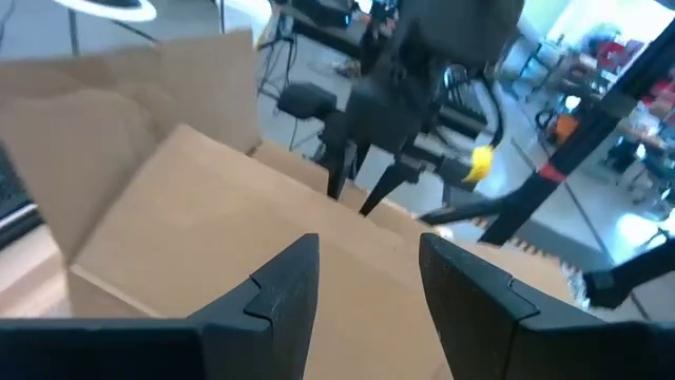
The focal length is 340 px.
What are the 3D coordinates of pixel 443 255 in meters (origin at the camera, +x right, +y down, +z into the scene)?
(0.026, 0.016, 0.088)

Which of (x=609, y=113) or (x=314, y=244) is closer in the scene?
(x=314, y=244)

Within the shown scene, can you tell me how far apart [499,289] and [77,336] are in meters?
0.068

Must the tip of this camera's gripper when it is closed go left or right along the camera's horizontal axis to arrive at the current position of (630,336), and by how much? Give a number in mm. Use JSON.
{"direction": "right", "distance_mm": 22}

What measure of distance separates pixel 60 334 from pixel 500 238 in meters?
0.704

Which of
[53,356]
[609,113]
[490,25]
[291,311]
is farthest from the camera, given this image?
[609,113]

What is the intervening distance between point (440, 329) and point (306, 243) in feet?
0.140

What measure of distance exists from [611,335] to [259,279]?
5.9cm

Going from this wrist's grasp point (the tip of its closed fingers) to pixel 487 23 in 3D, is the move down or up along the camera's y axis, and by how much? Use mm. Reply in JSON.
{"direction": "up", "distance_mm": 126}

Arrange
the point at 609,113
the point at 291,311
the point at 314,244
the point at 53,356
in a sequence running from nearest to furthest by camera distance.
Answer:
the point at 53,356, the point at 291,311, the point at 314,244, the point at 609,113

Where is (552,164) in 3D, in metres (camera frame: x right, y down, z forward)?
(0.356, -0.049, 0.569)

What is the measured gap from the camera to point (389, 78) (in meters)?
0.258

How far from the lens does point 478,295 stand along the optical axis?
2.75 inches

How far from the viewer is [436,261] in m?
0.091

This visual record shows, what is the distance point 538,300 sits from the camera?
0.064 metres

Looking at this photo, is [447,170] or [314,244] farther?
[447,170]

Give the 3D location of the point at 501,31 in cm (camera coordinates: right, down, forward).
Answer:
(10.1, -10.2, 21.3)

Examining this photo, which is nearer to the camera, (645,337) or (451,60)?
(645,337)

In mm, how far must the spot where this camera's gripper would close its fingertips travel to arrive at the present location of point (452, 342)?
36

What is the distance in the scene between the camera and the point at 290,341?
0.232 ft

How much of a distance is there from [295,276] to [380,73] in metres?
0.218

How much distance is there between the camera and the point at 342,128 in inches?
12.31

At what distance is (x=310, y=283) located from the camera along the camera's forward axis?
87 mm

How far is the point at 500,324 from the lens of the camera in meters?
0.063

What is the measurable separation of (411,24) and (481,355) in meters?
0.217

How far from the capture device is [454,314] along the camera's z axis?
82 mm

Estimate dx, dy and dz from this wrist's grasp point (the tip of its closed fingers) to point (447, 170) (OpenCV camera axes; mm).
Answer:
(80, -38, 176)
